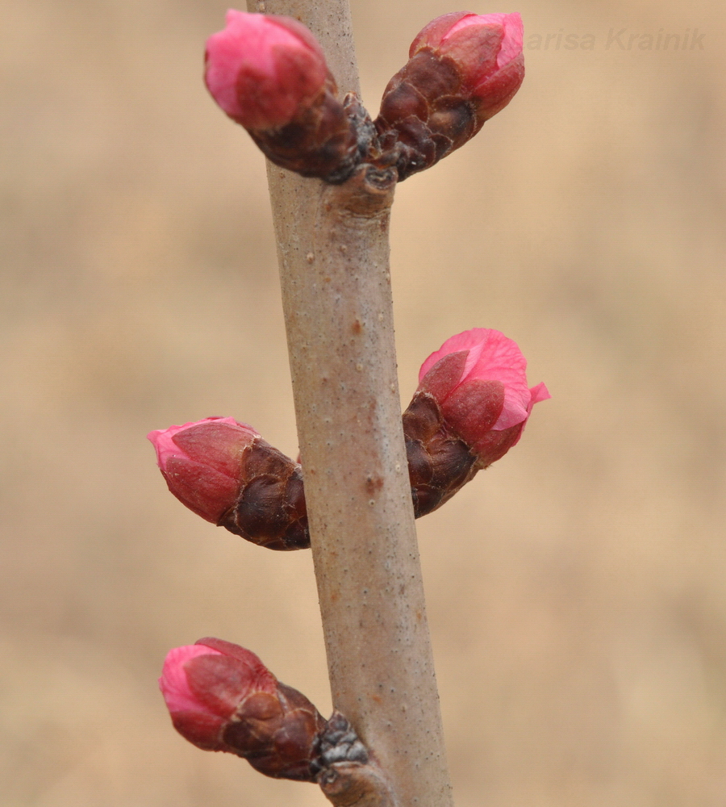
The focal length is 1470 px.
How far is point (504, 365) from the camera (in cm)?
8.8
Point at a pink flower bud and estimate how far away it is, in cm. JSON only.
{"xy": [239, 708], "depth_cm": 7.7}
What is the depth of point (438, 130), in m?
0.08
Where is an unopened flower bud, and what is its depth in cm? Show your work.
Pixel: (465, 413)
Opposite edges: (416, 515), (503, 336)
Apparent size = sqrt((503 - 416)^2 + (515 - 336)^2) = 199 px
True size ≈ 1.2 cm
Depth = focal length * true size / apparent size = 1470 * 1.2 / 199 = 8.9 cm
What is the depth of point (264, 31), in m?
0.07
